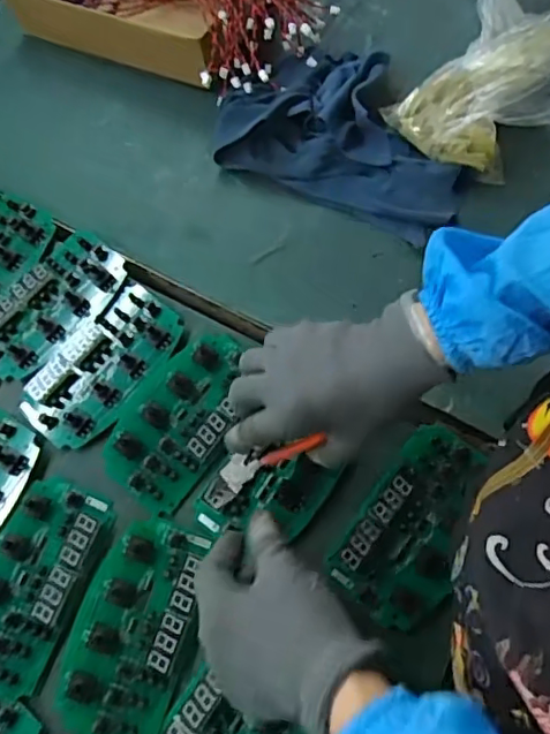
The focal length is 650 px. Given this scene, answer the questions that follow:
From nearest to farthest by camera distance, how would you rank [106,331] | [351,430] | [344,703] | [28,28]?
[344,703]
[351,430]
[106,331]
[28,28]

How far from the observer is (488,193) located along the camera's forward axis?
62.5cm

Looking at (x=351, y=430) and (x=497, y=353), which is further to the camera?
(x=351, y=430)

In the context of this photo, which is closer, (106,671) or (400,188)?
(106,671)

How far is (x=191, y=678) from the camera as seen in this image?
1.615 ft

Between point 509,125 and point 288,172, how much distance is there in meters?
0.22

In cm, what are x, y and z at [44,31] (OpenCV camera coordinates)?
(-24.8, -36.1, 66.7)

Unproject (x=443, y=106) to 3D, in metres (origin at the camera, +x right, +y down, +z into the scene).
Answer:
(0.165, -0.255, 0.606)

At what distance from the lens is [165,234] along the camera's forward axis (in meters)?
0.62

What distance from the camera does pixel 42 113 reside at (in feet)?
2.20

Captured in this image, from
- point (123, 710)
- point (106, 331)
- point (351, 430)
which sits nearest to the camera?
point (351, 430)

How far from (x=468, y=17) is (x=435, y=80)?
6.09 inches

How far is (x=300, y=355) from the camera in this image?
439mm

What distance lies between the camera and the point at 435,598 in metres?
0.49

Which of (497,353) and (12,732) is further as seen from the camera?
(12,732)

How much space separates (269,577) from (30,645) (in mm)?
211

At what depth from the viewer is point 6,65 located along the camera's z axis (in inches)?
27.33

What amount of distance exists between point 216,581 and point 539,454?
22.3 centimetres

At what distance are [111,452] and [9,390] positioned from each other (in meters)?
0.11

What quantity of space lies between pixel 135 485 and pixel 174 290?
184mm

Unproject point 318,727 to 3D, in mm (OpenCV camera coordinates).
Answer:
(24, 188, 371)

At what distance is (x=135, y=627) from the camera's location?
51.0 centimetres

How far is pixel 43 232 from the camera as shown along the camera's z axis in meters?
0.60
